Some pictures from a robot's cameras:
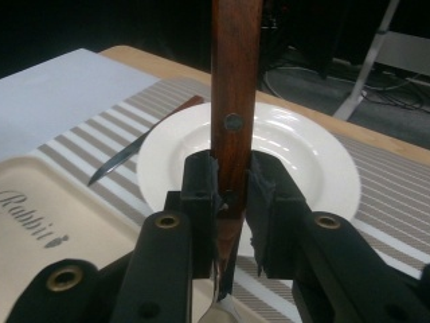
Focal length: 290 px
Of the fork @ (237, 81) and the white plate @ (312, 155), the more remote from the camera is the white plate.
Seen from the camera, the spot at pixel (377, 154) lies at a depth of 371 mm.
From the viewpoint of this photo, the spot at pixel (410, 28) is 1492 mm away.
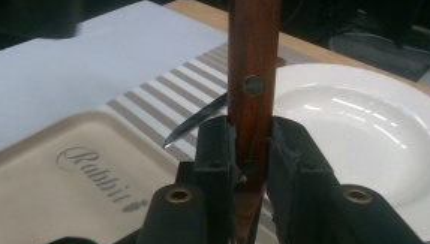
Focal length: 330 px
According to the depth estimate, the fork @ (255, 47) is 80 mm from the camera.
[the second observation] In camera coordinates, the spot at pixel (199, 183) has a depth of 73 mm.
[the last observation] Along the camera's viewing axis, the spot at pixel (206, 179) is 72 mm out.
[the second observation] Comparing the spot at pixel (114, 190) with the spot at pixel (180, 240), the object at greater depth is the spot at pixel (114, 190).
